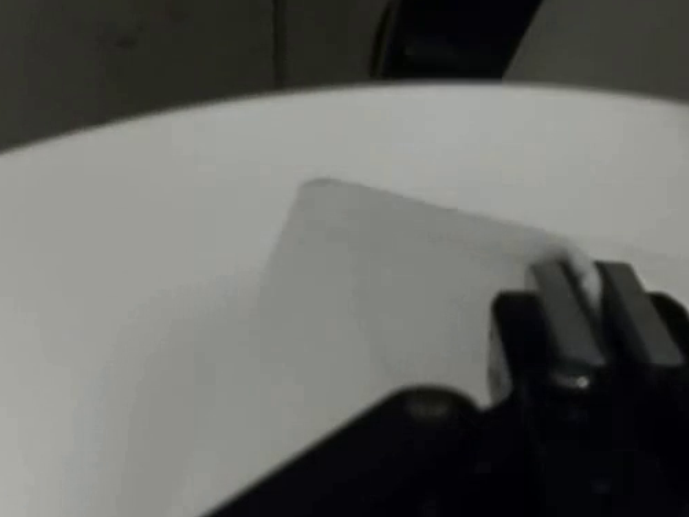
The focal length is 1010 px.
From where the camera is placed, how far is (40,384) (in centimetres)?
30.1

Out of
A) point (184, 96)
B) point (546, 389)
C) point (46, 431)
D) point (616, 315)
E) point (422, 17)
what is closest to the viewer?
point (546, 389)

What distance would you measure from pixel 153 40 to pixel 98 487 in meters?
0.911

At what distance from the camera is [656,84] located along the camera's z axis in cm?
120.6

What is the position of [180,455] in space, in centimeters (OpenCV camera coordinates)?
(-4.7, 5.7, 29.8)

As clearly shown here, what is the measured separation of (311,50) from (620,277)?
3.355ft

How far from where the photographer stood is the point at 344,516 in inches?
4.01

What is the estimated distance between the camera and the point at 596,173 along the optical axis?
0.332 m

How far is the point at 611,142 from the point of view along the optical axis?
0.336m

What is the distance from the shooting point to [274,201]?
323mm

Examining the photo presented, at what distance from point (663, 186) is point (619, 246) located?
27 mm

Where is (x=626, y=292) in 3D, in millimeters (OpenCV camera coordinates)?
(44, 5, 155)

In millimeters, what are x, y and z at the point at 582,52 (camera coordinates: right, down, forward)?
(291, -251, 1210)

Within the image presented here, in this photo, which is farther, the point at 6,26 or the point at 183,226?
the point at 6,26

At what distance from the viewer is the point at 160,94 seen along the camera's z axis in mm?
1121

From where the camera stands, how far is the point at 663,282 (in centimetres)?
32.4

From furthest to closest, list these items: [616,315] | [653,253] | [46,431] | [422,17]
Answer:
[422,17] → [653,253] → [46,431] → [616,315]

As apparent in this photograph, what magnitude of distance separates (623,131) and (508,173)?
0.145ft

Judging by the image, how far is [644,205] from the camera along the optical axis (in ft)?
1.083

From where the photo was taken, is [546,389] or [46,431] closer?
[546,389]

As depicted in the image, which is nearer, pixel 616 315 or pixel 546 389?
pixel 546 389

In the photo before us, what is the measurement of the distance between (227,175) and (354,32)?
0.868 meters

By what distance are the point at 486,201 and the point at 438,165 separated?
0.78 inches
